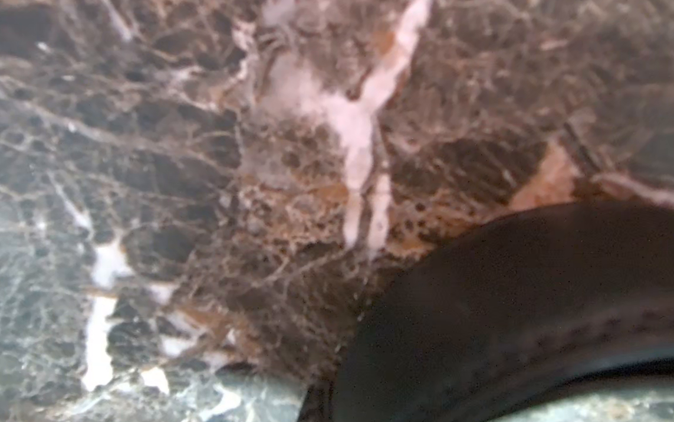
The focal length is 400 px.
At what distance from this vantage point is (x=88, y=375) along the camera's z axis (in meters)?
0.097

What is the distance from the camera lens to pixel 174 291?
0.086 metres

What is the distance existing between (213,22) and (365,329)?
60 mm

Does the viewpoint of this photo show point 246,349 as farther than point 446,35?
Yes

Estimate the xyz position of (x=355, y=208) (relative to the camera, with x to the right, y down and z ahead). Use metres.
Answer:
(0.004, -0.001, 0.075)

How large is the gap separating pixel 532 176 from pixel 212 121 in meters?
0.058

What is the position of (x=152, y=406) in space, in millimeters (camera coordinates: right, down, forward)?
(-44, 43, 100)

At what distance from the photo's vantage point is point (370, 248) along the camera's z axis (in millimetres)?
79

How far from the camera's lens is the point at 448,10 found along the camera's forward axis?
61 mm

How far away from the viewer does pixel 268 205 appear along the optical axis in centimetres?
7.6

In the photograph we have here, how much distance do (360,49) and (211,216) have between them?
1.59 inches

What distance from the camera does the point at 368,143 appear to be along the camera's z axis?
0.070m

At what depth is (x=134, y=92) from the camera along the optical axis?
0.070 m

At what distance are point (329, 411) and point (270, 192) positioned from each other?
4.4 cm

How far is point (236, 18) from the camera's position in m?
0.064

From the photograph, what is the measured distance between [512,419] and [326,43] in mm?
87

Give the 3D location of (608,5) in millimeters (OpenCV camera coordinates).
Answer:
(42, -30, 59)

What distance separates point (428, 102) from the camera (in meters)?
0.067

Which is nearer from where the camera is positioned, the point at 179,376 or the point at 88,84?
the point at 88,84
